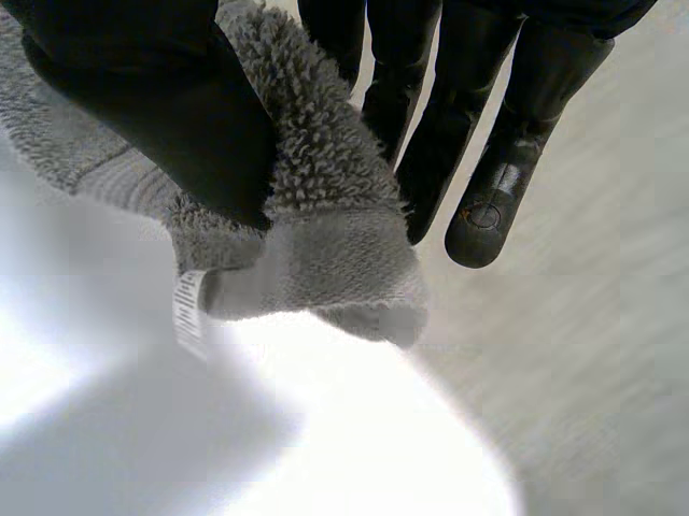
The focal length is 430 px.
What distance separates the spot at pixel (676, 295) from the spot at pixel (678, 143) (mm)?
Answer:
190 mm.
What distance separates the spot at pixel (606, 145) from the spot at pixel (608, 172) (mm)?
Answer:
34 mm.
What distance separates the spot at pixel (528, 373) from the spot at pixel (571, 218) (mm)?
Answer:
224 mm.
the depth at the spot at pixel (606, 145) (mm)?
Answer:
534 mm.
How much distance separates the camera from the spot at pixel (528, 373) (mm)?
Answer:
600 mm.
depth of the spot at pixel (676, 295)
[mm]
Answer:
536 mm.
